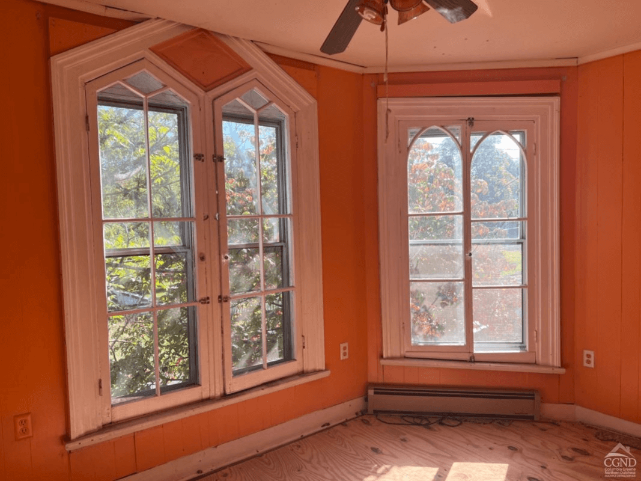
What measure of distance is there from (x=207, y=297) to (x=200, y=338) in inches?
9.2

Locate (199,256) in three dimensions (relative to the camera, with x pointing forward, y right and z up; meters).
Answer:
(2.78, -0.69, -0.09)

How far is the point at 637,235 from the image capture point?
3.12m

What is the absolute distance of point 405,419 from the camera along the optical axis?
11.4 ft

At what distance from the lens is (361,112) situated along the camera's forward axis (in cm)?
354

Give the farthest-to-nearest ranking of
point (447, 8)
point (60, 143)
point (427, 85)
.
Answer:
point (427, 85) → point (60, 143) → point (447, 8)

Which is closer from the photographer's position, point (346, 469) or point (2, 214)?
point (2, 214)

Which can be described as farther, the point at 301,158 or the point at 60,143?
the point at 301,158

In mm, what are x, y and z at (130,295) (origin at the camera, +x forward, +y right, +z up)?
(2566, -1002, -290)

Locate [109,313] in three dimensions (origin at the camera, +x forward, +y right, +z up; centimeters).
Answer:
(248, -108, -37)

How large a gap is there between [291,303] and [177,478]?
47.8 inches

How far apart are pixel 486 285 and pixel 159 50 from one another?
8.55 ft

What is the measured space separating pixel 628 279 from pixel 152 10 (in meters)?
3.27

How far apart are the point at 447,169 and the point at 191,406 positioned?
2.30 meters

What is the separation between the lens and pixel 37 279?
2.29 m

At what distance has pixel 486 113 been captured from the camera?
342 cm

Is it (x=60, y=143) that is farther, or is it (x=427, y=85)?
(x=427, y=85)

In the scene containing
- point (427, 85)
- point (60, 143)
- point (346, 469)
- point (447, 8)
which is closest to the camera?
point (447, 8)

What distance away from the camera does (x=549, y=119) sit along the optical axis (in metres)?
3.38

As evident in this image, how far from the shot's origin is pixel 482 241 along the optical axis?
347 centimetres

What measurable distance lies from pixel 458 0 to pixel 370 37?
1176mm

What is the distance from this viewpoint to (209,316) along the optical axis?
2.81 m

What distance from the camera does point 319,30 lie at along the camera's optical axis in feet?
9.17
